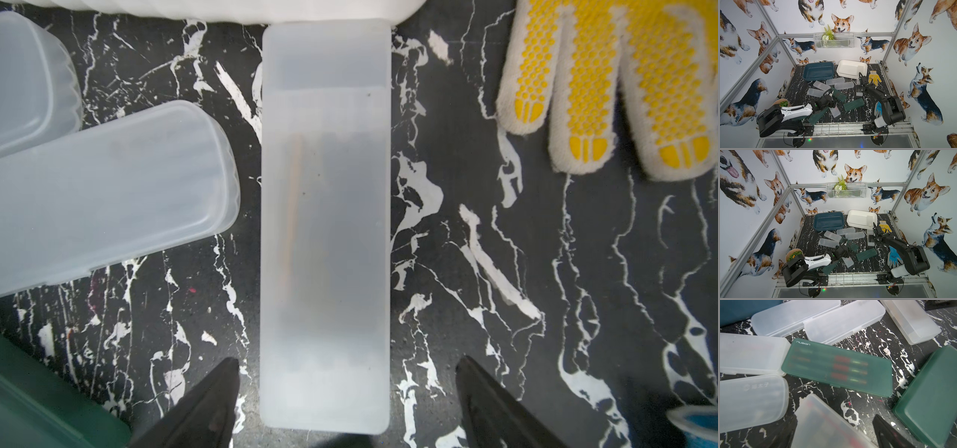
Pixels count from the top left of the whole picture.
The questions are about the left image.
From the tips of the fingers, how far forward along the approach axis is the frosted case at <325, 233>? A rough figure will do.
0.05 m
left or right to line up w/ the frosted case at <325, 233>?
left
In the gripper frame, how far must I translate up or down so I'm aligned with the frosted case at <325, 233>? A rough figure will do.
up by 0.03 m
